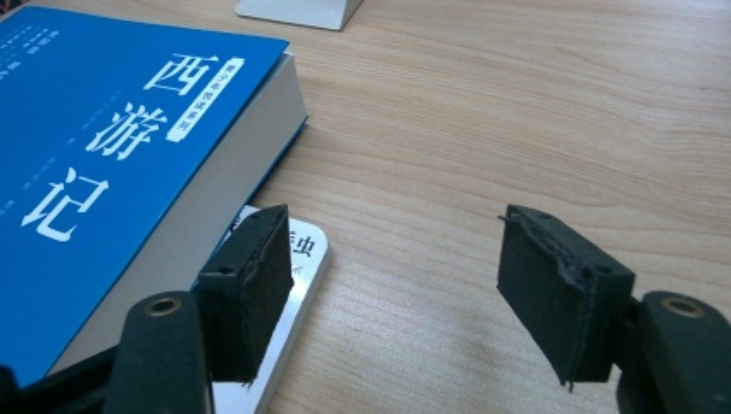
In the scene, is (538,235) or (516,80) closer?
(538,235)

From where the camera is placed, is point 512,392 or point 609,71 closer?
point 512,392

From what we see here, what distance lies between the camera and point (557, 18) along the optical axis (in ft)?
0.702

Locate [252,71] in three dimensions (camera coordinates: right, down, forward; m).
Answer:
(-0.044, -0.053, 0.146)

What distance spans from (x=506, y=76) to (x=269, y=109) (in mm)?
122

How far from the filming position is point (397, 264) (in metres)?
0.146

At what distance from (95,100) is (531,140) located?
185mm

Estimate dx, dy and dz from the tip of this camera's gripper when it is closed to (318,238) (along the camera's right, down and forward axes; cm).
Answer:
(-2.7, 0.6, 3.1)

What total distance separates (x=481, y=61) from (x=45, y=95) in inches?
8.03

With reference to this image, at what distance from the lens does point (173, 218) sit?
0.119m

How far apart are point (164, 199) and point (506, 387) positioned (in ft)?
0.408

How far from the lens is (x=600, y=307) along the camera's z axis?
0.212ft

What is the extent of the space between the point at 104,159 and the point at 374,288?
107 mm

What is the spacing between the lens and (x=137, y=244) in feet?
0.363

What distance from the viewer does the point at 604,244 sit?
0.141m

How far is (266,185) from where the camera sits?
17.3 cm

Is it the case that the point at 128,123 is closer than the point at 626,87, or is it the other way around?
the point at 128,123

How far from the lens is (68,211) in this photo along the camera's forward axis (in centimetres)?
12.1

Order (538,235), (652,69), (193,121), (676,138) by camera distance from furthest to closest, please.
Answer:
(652,69) → (676,138) → (193,121) → (538,235)

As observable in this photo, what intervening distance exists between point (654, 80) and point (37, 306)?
0.856 feet

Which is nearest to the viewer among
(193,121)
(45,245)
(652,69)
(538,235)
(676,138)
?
(538,235)

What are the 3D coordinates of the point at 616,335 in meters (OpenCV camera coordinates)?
(0.044, 0.022, 0.065)

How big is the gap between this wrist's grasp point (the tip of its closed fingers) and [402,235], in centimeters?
4.1

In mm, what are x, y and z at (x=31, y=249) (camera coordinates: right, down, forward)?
(-102, 13, 114)

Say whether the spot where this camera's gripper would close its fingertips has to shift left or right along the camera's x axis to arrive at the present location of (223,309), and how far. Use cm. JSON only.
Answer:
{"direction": "left", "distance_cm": 3.4}

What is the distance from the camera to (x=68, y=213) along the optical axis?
12.0 cm

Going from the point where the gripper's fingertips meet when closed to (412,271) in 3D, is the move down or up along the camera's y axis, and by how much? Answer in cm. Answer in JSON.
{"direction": "down", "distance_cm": 1.8}
